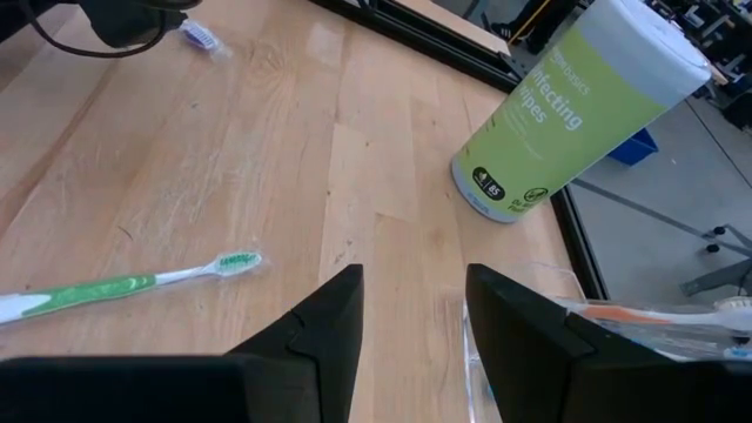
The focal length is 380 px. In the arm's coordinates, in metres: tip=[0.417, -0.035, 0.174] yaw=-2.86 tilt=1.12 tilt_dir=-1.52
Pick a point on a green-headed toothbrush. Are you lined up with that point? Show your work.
Green-headed toothbrush: at (27, 304)
Going straight down, the gripper lands at: (275, 412)
Gap right in the picture ≈ -0.138 m
Gap up in the picture ≈ 0.034 m
Picture right, in the arm's axes = (cos(yaw), sin(yaw)) = (cos(-2.86), sin(-2.86)) = (-0.961, -0.278)
Picture up, in the arm's axes = (-sin(yaw), cos(yaw)) = (0.278, -0.961)
Move = gap right × picture right + gap up × picture up = -0.138 × (-0.961, -0.278) + 0.034 × (0.278, -0.961) = (0.142, 0.006) m
New position = tip + move = (0.417, -0.035) + (0.142, 0.006) = (0.559, -0.029) m
Length of the move = √(0.142² + 0.006²) = 0.142 m
Lined up (within 0.02 m)? 0.142 ≥ 0.02, so no
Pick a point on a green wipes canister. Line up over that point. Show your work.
Green wipes canister: at (623, 68)
Going straight down, the gripper lands at: (275, 412)
Gap right in the picture ≈ 0.173 m
Gap up in the picture ≈ 0.206 m
Picture right, in the arm's axes = (cos(yaw), sin(yaw)) = (cos(-2.86), sin(-2.86)) = (-0.961, -0.278)
Picture up, in the arm's axes = (-sin(yaw), cos(yaw)) = (0.278, -0.961)
Move = gap right × picture right + gap up × picture up = 0.173 × (-0.961, -0.278) + 0.206 × (0.278, -0.961) = (-0.109, -0.246) m
New position = tip + move = (0.417, -0.035) + (-0.109, -0.246) = (0.308, -0.281) m
Length of the move = √((-0.109)² + (-0.246)²) = 0.269 m
Lined up to begin with (within 0.02 m)? 0.269 ≥ 0.02, so no
